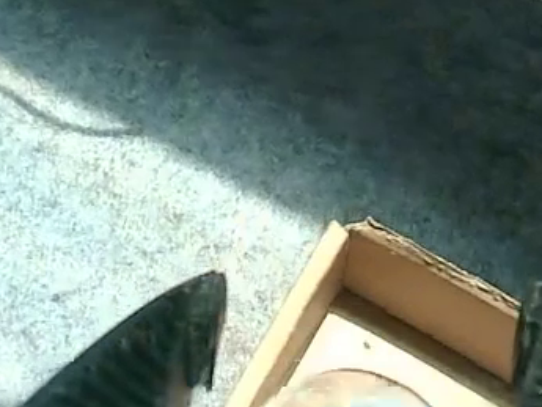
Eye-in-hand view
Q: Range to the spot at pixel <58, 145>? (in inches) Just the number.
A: 9.2
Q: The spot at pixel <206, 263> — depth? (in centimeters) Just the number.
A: 22.1
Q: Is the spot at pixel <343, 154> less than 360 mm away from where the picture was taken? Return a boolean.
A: True
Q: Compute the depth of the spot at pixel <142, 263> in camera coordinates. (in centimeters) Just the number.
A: 22.0
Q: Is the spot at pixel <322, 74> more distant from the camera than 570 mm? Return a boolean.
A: False
